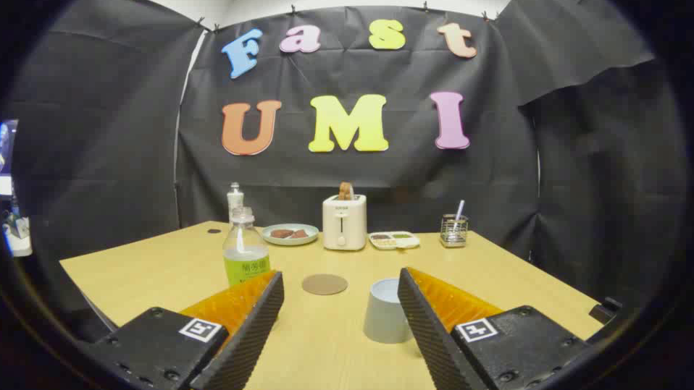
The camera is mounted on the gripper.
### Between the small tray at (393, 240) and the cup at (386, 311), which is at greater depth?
The small tray

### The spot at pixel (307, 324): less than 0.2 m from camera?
No

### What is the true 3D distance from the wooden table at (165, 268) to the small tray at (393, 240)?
0.678 m

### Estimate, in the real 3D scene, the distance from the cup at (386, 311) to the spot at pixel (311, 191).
0.783 m

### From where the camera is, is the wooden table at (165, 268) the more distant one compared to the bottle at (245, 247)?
Yes

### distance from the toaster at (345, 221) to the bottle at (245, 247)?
0.425 m

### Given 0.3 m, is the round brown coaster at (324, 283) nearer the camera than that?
No

